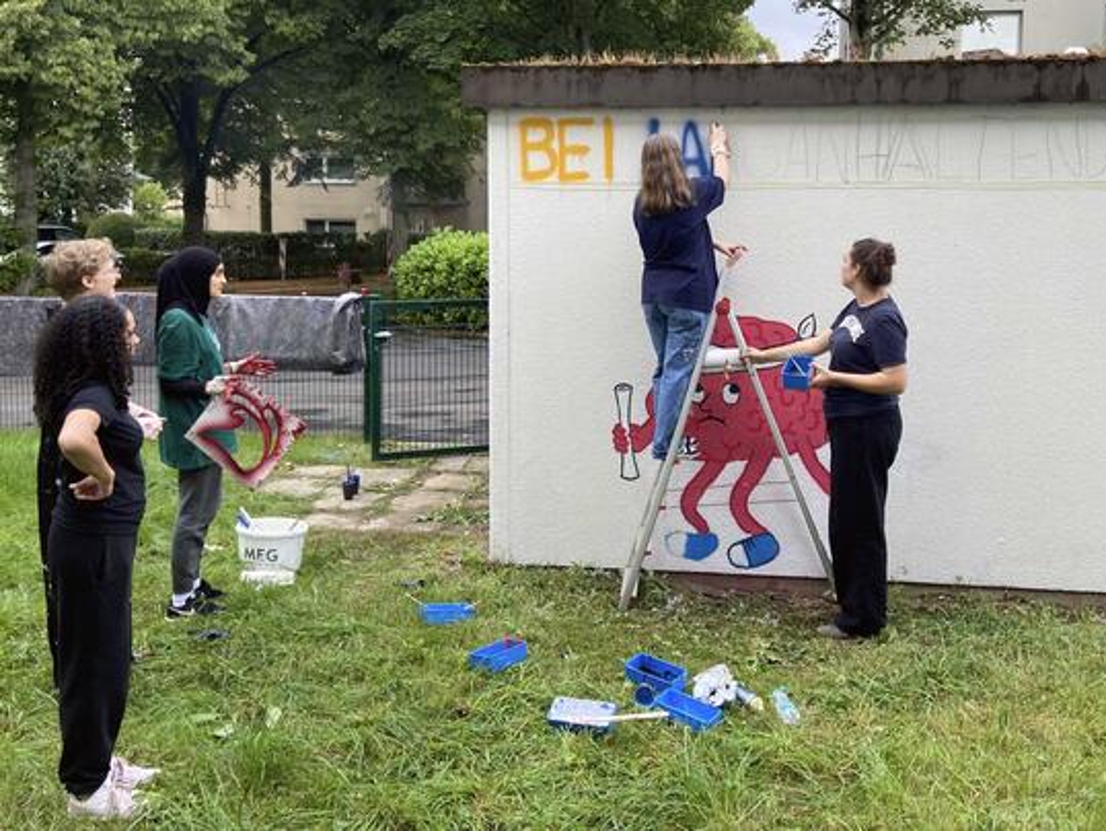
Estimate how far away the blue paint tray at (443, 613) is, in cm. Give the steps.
Endpoints: (418, 613), (476, 612)
Real size ≈ 25.6 cm
Apparent size = √((476 − 418)² + (613 − 612)²) = 58 px
Focal length ≈ 1250 px
Depth = focal length × real size ÷ apparent size = 1250 × 25.6 ÷ 58 = 551.7 cm
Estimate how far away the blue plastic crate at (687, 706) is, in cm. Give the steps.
Endpoints: (657, 695), (717, 724)
Real size ≈ 23.3 cm
Apparent size = √((717 − 657)² + (724 − 695)²) = 67 px
Depth = focal length × real size ÷ apparent size = 1250 × 23.3 ÷ 67 = 434.7 cm
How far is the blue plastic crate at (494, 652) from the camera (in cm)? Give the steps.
Endpoints: (471, 666), (527, 644)
Real size ≈ 23.7 cm
Apparent size = √((527 − 471)² + (666 − 644)²) = 60 px
Depth = focal length × real size ÷ apparent size = 1250 × 23.7 ÷ 60 = 493.8 cm
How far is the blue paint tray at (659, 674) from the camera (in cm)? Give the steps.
Endpoints: (625, 663), (684, 685)
Real size ≈ 24.0 cm
Apparent size = √((684 − 625)² + (685 − 663)²) = 63 px
Depth = focal length × real size ÷ apparent size = 1250 × 24.0 ÷ 63 = 476.2 cm
